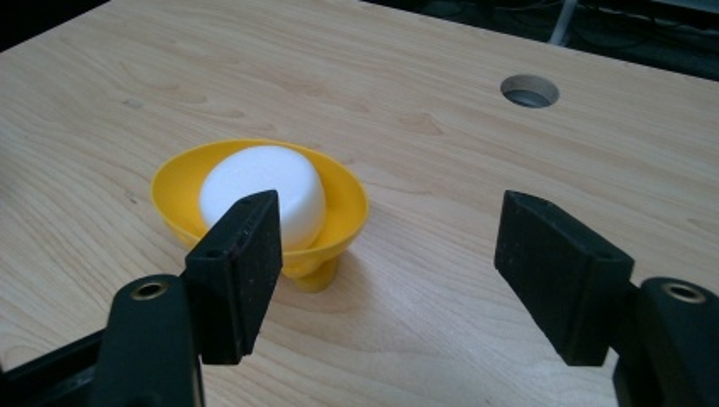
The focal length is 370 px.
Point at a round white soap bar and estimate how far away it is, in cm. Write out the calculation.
Pixel: (268, 167)
Opposite edges: (209, 175), (324, 211)
Apparent span = √((324 − 209)² + (211 − 175)²) = 121 px
Actual span ≈ 6.5 cm
Distance from the camera = focal length × actual span ÷ apparent span = 370 × 6.5 ÷ 121 = 19.9 cm
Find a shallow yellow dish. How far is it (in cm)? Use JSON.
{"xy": [311, 263], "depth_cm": 18.2}
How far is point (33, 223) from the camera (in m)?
0.270
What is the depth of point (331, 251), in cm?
18.2
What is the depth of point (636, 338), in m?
0.066
